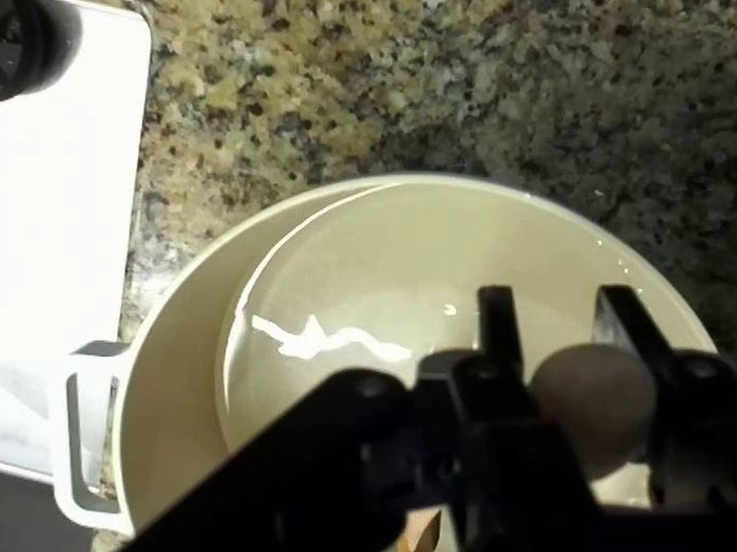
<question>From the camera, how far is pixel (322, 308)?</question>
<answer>Looks like 38.7 cm.</answer>
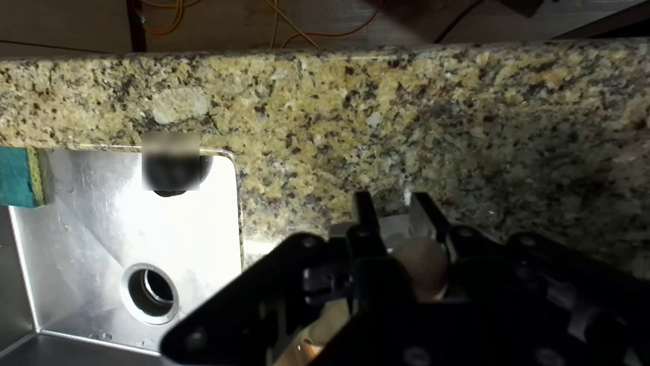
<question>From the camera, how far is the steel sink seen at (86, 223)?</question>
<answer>Looks like 62.6 cm.</answer>
